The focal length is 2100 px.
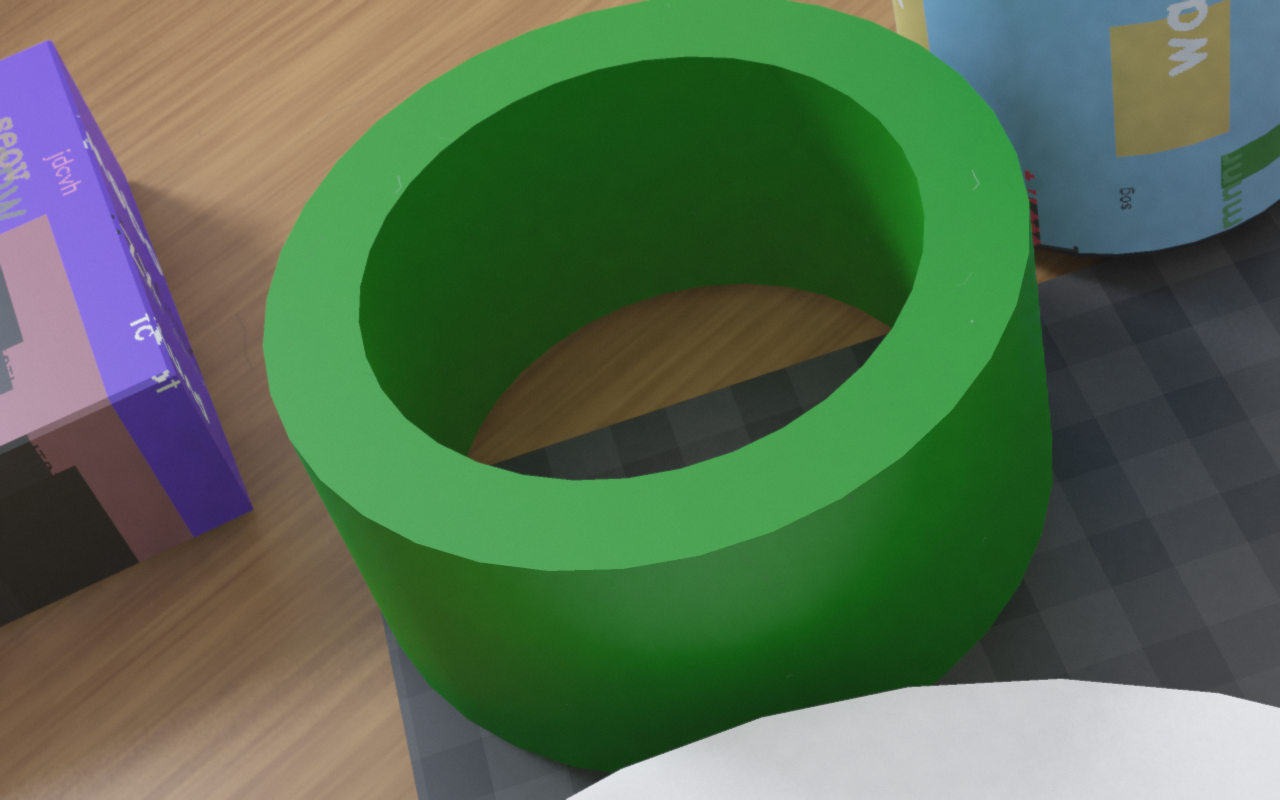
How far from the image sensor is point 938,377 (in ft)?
0.829

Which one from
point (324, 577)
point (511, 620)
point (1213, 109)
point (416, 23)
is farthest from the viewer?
point (416, 23)

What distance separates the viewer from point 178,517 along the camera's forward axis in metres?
0.323

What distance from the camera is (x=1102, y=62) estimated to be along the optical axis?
0.289 meters

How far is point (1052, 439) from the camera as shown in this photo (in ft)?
0.996

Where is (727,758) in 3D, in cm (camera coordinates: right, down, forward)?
(1.1, 4.3, 25.4)

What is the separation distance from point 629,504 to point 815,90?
0.246ft

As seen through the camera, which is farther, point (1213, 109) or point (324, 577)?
point (324, 577)

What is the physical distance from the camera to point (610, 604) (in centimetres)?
25.0

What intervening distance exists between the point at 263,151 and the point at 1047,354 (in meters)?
0.153

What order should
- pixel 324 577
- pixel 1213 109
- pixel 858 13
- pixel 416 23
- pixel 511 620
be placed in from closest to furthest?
pixel 511 620 → pixel 1213 109 → pixel 324 577 → pixel 858 13 → pixel 416 23

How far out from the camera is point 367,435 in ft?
0.873

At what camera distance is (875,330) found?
32.6cm

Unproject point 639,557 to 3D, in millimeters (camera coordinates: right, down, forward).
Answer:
(0, 18, 245)

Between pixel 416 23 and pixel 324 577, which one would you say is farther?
pixel 416 23

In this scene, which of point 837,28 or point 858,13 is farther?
point 858,13

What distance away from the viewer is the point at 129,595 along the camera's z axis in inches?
12.73

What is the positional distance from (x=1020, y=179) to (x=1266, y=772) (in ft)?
0.264

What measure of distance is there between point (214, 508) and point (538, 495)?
0.089m

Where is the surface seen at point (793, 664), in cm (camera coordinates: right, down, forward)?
(1.9, 3.3, 26.4)

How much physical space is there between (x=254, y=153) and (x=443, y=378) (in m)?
0.092

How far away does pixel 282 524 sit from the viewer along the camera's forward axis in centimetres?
32.6

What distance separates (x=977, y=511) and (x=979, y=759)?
3.3 cm
